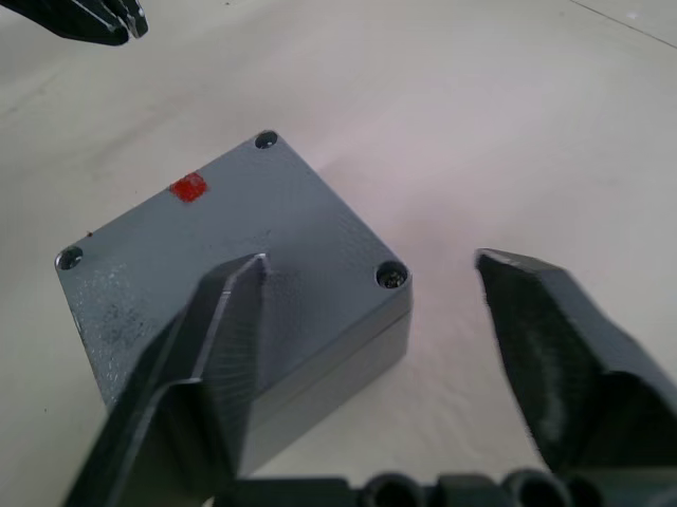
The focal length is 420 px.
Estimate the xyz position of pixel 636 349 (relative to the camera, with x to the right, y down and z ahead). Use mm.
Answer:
(45, 15, 61)

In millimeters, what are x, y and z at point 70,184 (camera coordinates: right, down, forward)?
(-138, -34, 210)

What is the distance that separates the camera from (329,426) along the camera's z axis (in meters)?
0.132

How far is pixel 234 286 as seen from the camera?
87 millimetres

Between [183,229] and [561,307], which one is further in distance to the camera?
[183,229]

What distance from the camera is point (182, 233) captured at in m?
0.121

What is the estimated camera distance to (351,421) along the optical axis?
13.1 centimetres

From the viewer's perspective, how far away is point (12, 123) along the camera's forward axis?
0.809 ft

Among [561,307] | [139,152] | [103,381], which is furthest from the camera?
[139,152]

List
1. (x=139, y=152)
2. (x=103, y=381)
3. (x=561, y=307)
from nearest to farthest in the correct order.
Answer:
1. (x=561, y=307)
2. (x=103, y=381)
3. (x=139, y=152)

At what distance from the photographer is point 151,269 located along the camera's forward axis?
11.6 cm

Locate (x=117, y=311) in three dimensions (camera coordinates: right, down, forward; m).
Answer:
(-0.059, 0.017, 0.110)

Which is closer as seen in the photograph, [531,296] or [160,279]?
[531,296]

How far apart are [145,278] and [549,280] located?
10.1 cm

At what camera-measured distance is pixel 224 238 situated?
0.118 meters

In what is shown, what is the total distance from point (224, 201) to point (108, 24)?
60 millimetres

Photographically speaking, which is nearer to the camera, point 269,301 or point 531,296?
point 531,296

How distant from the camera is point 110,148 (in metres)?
0.219

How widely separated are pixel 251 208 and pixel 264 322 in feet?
0.122

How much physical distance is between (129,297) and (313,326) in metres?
0.053

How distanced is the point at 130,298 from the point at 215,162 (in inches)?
1.97

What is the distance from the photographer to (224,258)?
0.114 meters

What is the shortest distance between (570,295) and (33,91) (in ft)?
1.057
